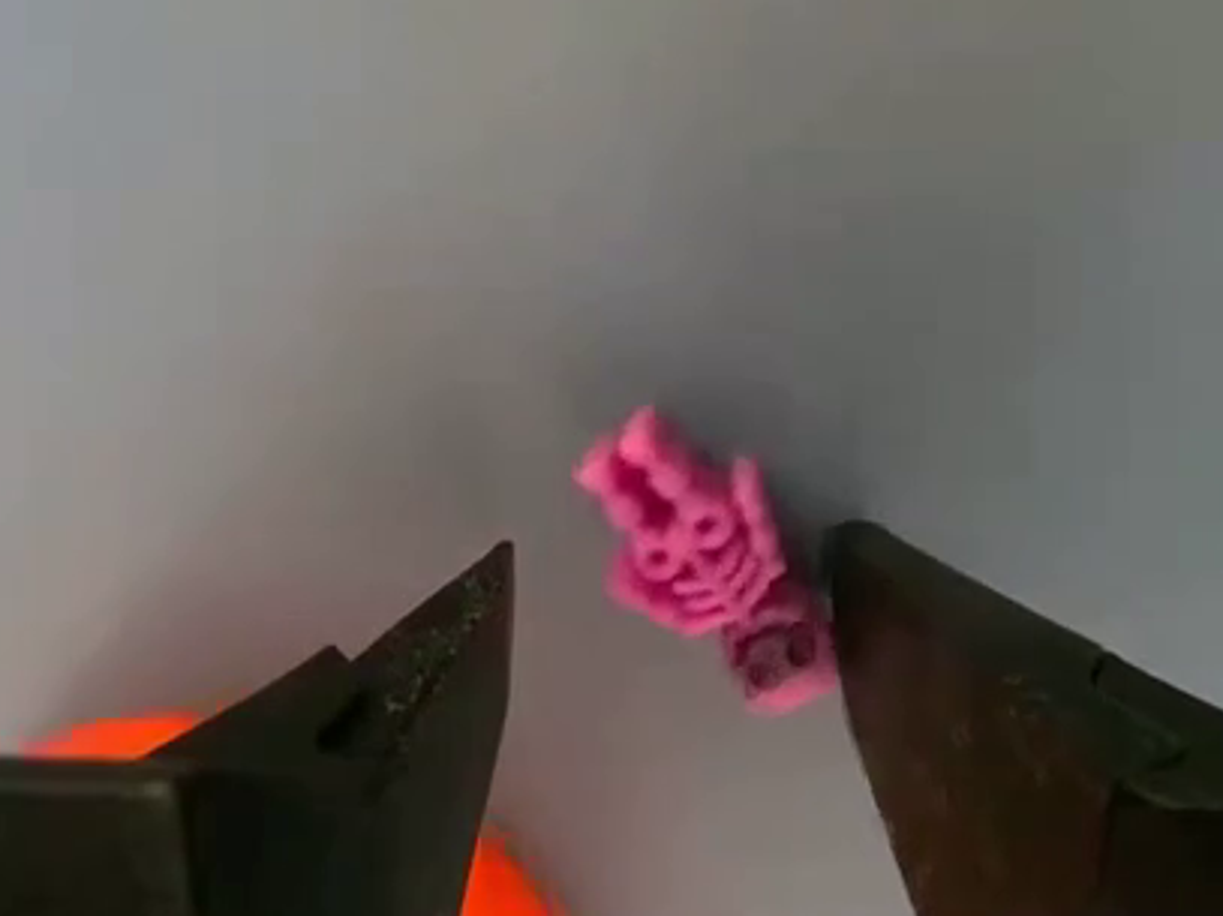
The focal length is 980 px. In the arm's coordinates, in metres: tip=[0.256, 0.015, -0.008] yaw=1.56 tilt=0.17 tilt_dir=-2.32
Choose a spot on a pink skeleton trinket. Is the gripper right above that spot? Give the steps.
Pink skeleton trinket: pixel (701, 566)
Spot straight below the gripper: (651, 573)
Error right in the image ≈ 0.006 m
Error up in the image ≈ 0.003 m
Image right, in the arm's axes = (cos(yaw), sin(yaw)) = (cos(1.56), sin(1.56)) = (0.011, 1.000)
Image up, in the arm's axes = (-sin(yaw), cos(yaw)) = (-1.000, 0.011)
Move = error right × image right + error up × image up = 0.006 × (0.011, 1.000) + 0.003 × (-1.000, 0.011) = (-0.003, 0.006) m
Goal = tip + move = (0.256, 0.015) + (-0.003, 0.006) = (0.253, 0.021) m
Length of the move = √((-0.003)² + 0.006²) = 0.007 m
Lined up (within 0.02 m)? 0.007 < 0.02, so yes
